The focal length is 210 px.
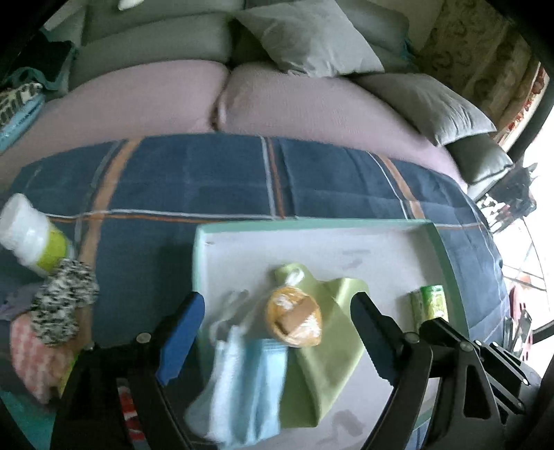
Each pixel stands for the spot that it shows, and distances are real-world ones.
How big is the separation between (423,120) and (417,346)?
0.61 m

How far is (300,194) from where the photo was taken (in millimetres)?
240

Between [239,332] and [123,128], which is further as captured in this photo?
[123,128]

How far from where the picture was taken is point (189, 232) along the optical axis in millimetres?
192

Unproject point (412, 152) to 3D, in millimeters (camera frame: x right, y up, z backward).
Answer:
(322, 201, -397)

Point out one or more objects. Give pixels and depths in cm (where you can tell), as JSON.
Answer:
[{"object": "green label", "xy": [53, 249]}, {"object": "wrapped orange bun", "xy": [294, 320], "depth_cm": 14.5}, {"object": "light green cloth", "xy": [329, 350], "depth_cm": 15.3}, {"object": "green tissue pack", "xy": [429, 304], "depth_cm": 17.6}, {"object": "pink checked cloth", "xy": [35, 357]}, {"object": "light blue face mask", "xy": [249, 388], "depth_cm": 11.6}]

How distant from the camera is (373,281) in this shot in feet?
0.67

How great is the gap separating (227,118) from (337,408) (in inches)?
17.76

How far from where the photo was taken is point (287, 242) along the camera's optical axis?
0.20 m

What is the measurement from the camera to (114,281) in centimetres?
15.3

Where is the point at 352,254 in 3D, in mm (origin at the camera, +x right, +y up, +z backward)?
(81, -17, -215)

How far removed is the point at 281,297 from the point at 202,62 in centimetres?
76.5

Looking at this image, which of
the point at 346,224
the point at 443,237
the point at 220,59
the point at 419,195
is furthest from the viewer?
the point at 220,59

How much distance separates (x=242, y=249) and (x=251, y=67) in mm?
650

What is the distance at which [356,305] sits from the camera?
0.336 ft

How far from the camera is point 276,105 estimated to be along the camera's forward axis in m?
0.36

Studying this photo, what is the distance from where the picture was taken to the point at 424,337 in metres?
0.11

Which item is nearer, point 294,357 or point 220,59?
point 294,357
